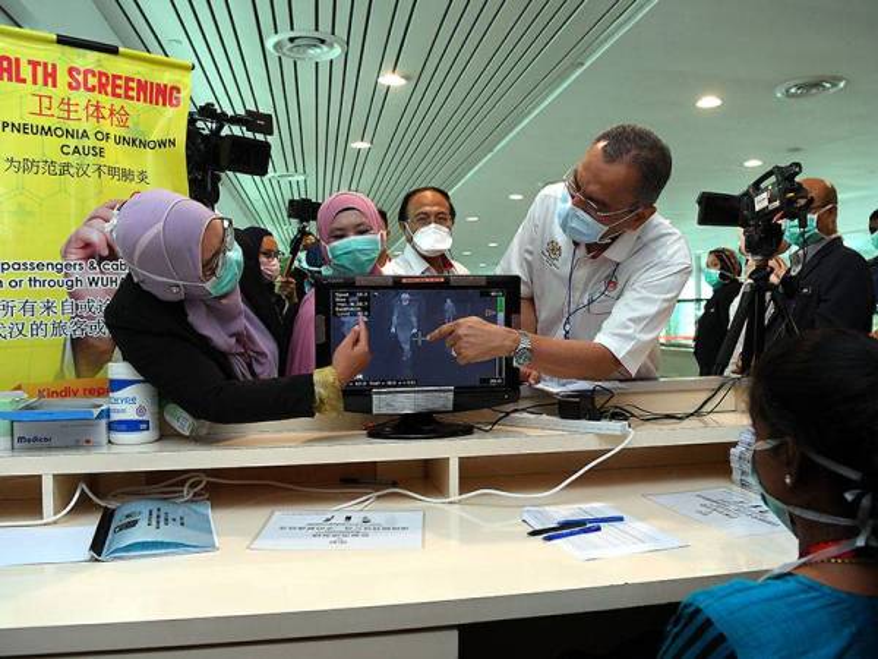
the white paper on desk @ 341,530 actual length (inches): 12
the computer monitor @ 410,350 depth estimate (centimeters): 189
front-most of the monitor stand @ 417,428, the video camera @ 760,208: monitor stand
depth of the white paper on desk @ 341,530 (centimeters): 169
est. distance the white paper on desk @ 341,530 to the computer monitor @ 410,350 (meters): 0.40
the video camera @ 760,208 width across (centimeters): 18
